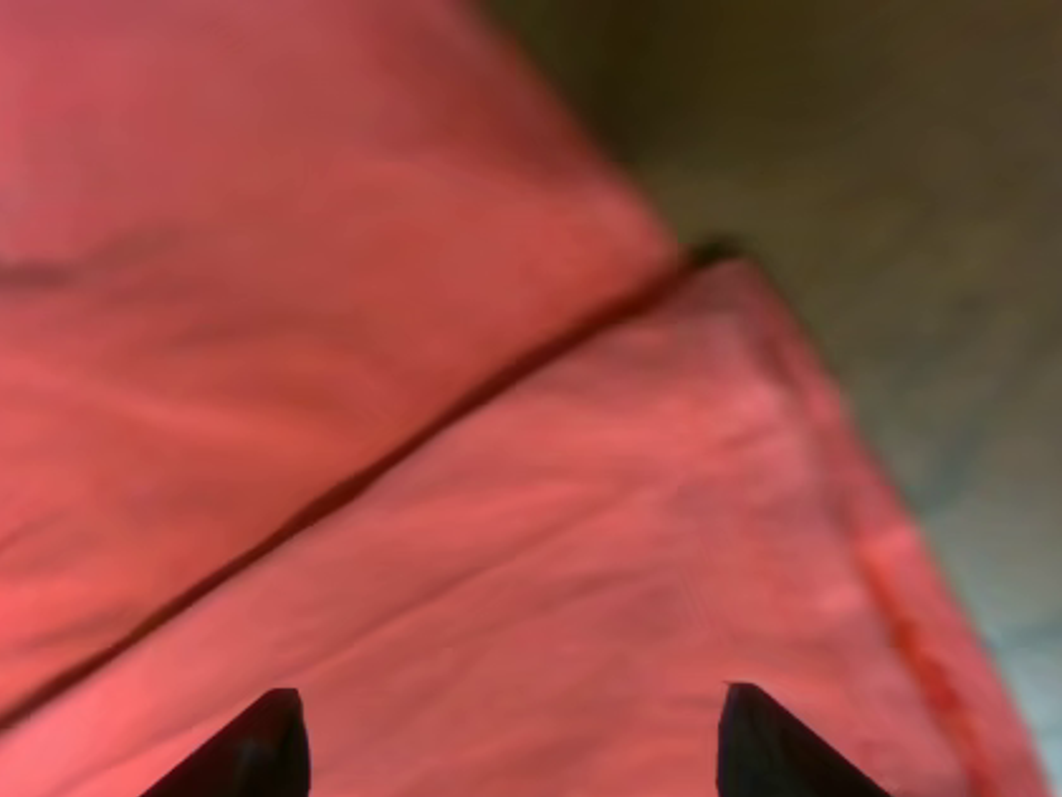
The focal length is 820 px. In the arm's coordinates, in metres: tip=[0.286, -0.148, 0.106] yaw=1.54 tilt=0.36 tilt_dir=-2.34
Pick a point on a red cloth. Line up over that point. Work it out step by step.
Red cloth: pixel (221, 218)
Where the gripper would land: (634, 506)
Offset right in the picture ≈ -0.113 m
Offset up in the picture ≈ 0.071 m
Picture right, in the arm's axes = (cos(yaw), sin(yaw)) = (cos(1.54), sin(1.54)) = (0.031, 1.000)
Picture up, in the arm's axes = (-sin(yaw), cos(yaw)) = (-1.000, 0.031)
Move = offset right × picture right + offset up × picture up = -0.113 × (0.031, 1.000) + 0.071 × (-1.000, 0.031) = (-0.075, -0.111) m
Goal = tip + move = (0.286, -0.148) + (-0.075, -0.111) = (0.211, -0.259) m
Length of the move = √((-0.075)² + (-0.111)²) = 0.134 m
Already lined up (within 0.02 m)? 0.134 ≥ 0.02, so no
